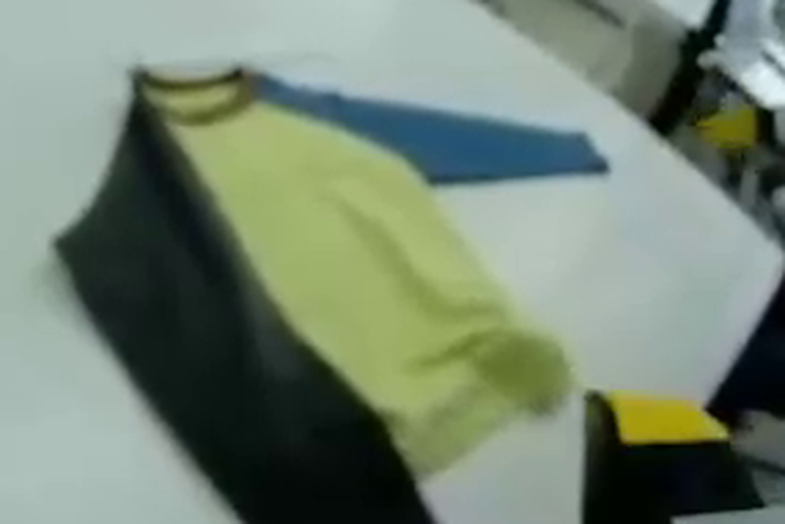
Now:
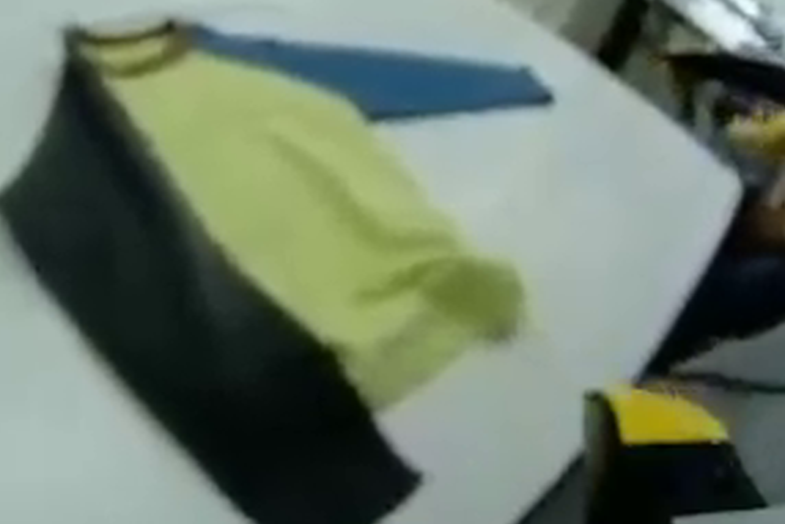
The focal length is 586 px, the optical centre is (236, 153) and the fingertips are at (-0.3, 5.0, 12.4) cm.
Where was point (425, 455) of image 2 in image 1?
out of view
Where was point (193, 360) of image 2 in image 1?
[246, 423]
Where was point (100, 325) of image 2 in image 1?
[155, 380]
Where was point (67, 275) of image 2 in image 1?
[126, 327]
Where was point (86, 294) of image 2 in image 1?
[143, 348]
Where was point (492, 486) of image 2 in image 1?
out of view
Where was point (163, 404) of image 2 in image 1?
[212, 461]
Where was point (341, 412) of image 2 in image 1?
[388, 480]
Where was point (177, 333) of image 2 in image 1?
[233, 394]
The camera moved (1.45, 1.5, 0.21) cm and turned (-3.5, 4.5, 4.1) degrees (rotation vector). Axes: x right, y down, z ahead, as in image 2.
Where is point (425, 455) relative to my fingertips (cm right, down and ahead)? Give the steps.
In image 1: out of view, so can't triangulate
Depth ≈ 28.8 cm
Right of the camera ≈ 10.7 cm
Down from the camera ≈ 17.1 cm
Offset = (right, down, depth) − fingertips = (10.7, 17.1, 28.8) − (-0.3, 5.0, 12.4) = (11.0, 12.1, 16.4) cm
Would the fingertips close on that exact spot? no
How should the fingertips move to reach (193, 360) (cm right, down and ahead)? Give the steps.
In image 1: (246, 423)
Lens distortion: too large to triangulate
Depth ≈ 30.2 cm
Right of the camera ≈ -2.3 cm
Down from the camera ≈ 11.2 cm
Offset = (right, down, depth) − fingertips = (-2.3, 11.2, 30.2) − (-0.3, 5.0, 12.4) = (-2.0, 6.2, 17.8) cm
Would the fingertips close on that exact spot? no
